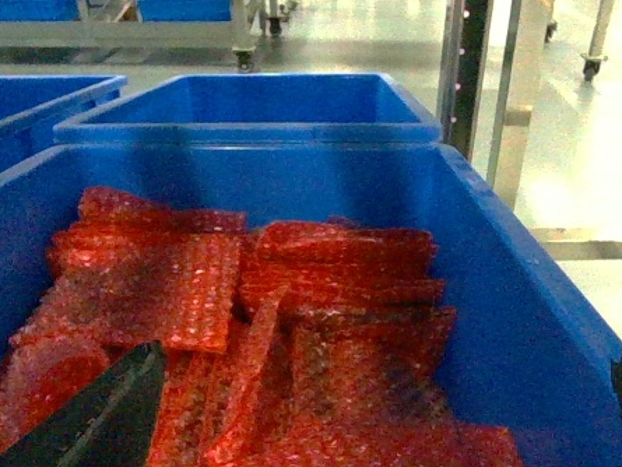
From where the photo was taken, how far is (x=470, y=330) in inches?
13.96

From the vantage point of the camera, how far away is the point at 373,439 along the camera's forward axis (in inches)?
9.75

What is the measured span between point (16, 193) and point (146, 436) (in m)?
0.365

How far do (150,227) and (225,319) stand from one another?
0.136 metres

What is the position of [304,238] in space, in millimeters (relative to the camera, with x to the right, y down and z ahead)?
(-5, 4, 414)

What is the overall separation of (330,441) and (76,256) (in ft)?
0.882

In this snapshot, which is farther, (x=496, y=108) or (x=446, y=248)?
(x=496, y=108)

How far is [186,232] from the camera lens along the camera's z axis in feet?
1.500

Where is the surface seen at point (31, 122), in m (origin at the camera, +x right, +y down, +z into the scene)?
(-0.305, -0.121, 0.624)

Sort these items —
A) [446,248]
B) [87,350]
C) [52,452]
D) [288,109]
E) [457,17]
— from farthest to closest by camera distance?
[288,109] → [457,17] → [446,248] → [87,350] → [52,452]

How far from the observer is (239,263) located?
1.363 ft

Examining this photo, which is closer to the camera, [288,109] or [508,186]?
[508,186]

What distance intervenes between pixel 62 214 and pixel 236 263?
0.160 metres

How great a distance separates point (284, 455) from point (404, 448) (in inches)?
2.06

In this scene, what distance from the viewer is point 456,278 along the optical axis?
0.391 m

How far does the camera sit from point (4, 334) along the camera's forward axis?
372 mm

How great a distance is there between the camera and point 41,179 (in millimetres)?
437

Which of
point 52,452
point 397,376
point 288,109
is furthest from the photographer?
point 288,109

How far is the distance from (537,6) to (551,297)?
56.0 centimetres

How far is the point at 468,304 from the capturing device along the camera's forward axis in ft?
1.186

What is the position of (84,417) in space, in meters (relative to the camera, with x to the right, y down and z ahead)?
(-0.031, 0.025, 0.078)

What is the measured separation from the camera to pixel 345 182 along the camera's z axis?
49.7cm

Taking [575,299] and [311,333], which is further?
[311,333]
